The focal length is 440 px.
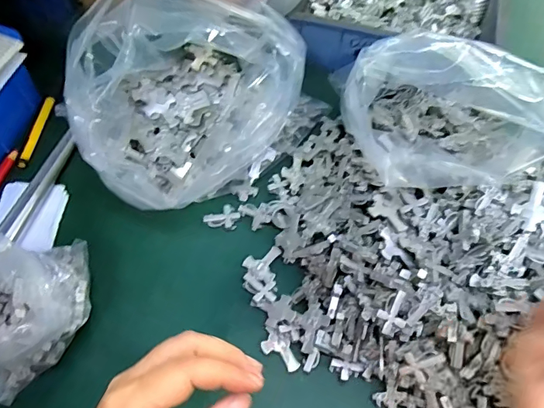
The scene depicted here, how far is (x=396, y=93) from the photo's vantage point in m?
0.487

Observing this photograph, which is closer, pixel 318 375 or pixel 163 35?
pixel 318 375

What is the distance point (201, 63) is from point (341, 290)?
0.276 m

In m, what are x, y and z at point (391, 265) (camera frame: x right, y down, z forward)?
(0.100, 0.051, 0.363)

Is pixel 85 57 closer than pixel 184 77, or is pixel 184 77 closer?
pixel 85 57

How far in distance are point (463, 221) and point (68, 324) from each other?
1.093ft

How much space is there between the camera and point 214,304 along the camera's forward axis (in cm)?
38.9

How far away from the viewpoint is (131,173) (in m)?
0.375

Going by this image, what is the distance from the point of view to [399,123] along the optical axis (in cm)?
44.3

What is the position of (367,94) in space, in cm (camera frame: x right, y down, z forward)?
(7.8, -8.9, 36.4)

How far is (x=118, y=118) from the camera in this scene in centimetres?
42.8

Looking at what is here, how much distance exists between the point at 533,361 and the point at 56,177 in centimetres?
43.5

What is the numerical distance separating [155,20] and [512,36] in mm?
707

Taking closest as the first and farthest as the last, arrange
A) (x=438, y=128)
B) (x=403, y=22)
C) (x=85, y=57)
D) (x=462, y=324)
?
(x=462, y=324), (x=85, y=57), (x=438, y=128), (x=403, y=22)

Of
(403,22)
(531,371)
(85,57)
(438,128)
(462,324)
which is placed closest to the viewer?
(531,371)

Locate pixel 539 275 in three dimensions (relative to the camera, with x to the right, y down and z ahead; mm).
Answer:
(209, 56, 340)

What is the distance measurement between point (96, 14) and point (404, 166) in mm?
292

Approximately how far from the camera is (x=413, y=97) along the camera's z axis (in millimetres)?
464

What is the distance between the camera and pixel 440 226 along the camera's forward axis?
37.4cm

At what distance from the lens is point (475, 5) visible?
53.1cm

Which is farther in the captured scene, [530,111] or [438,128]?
[438,128]

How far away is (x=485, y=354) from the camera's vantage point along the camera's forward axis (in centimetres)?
32.2

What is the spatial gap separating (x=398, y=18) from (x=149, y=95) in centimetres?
30.0
